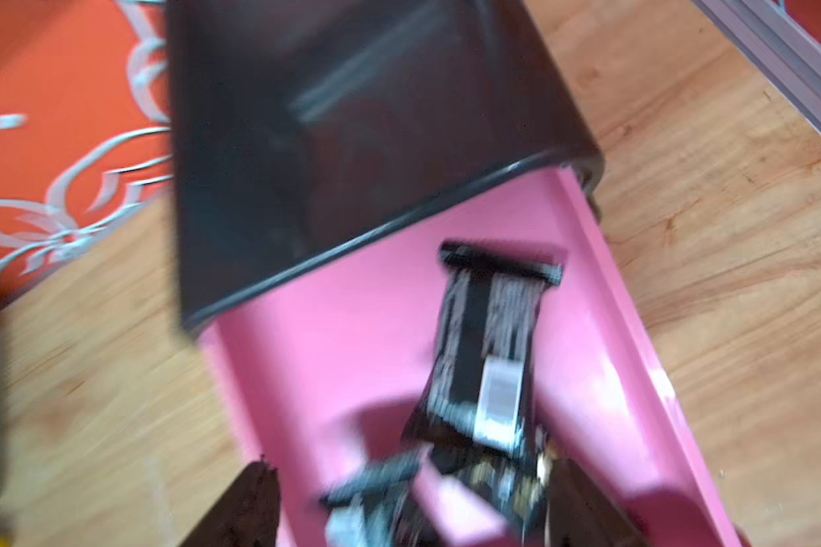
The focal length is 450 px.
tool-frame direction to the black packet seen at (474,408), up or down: Down
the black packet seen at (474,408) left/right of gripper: Right
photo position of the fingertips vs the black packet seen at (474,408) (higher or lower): Lower
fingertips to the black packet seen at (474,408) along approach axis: 0.064 meters
